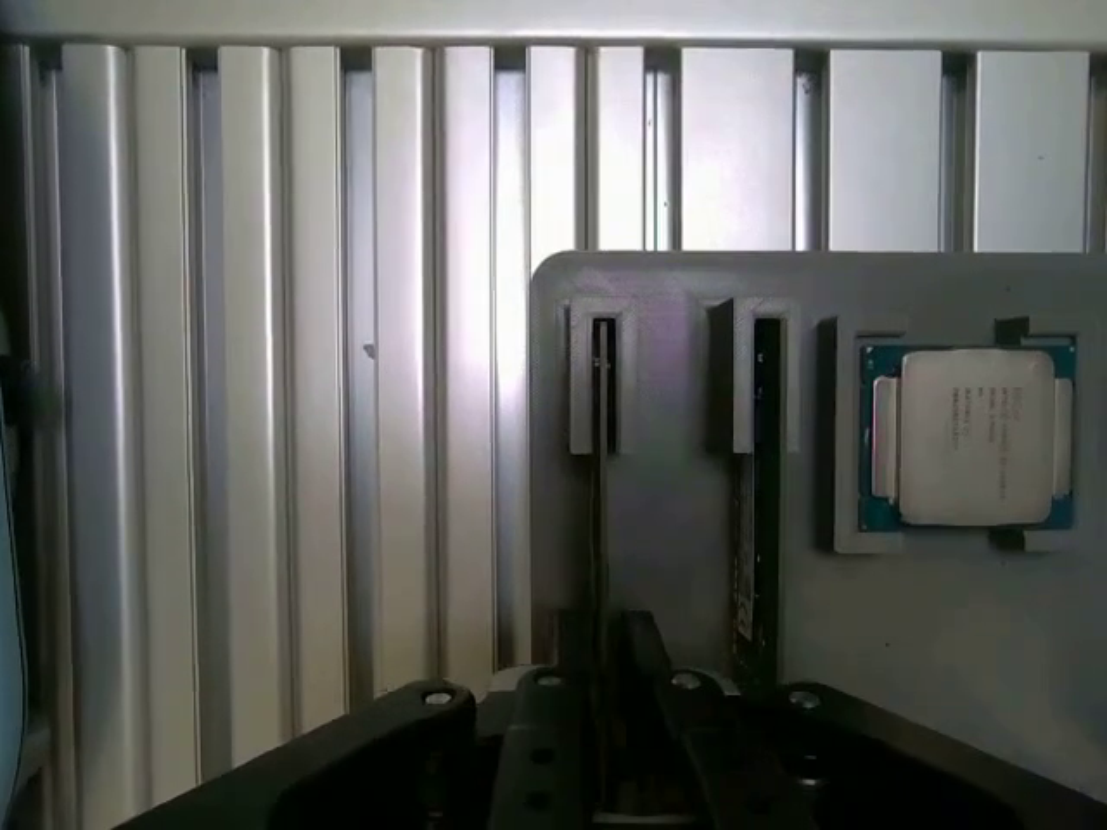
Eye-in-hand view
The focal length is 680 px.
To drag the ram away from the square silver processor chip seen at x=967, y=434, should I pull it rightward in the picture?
No
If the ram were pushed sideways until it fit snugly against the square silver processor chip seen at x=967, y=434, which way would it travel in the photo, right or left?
Right
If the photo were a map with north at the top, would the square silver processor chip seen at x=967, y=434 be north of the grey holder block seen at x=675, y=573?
Yes
